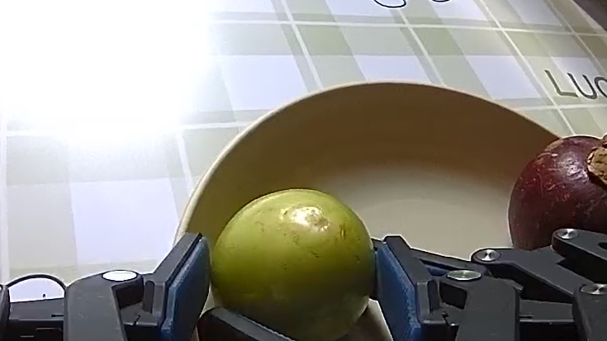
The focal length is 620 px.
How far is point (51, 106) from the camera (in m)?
0.22
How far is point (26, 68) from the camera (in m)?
0.23
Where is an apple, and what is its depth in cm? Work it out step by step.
Position in the image: (291, 262)
Endpoints: (224, 225), (369, 294)
Size in the image = sqrt((369 - 224)^2 + (294 - 225)^2) = 161 px
Physical size ≈ 4.1 cm
Distance from the camera = focal length * physical size / size in the image = 620 * 4.1 / 161 = 15.8 cm
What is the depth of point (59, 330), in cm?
9.1
